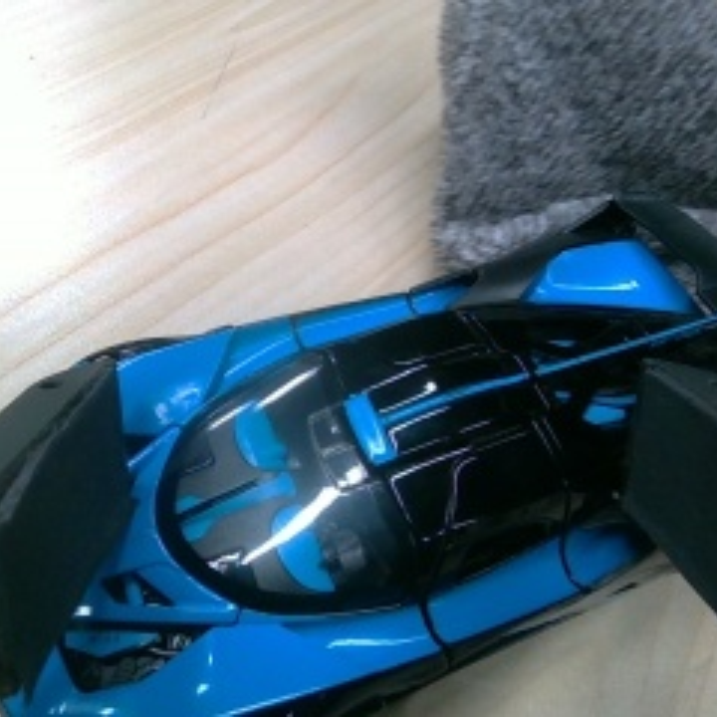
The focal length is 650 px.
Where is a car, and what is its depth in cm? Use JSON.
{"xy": [377, 440], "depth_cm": 9.4}
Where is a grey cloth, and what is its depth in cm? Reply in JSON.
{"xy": [619, 97], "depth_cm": 15.7}
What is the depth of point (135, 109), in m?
0.190
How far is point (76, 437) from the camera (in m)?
0.076
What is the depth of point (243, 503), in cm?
9.8
